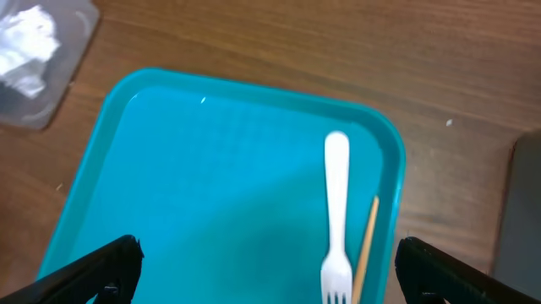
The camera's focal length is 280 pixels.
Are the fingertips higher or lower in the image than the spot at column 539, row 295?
higher
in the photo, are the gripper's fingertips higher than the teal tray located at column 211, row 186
no
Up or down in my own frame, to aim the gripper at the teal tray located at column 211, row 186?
down
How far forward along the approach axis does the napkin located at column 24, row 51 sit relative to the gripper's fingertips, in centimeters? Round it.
approx. 25 centimeters
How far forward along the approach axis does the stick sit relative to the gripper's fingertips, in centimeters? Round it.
approx. 10 centimeters
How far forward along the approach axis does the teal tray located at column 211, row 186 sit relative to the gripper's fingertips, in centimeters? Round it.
approx. 16 centimeters
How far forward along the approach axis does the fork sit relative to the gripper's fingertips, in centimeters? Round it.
approx. 12 centimeters
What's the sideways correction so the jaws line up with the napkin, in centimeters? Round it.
left: 27 centimeters
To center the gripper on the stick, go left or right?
right
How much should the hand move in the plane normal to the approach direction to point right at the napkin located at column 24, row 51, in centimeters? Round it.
left: 27 centimeters / up: 5 centimeters
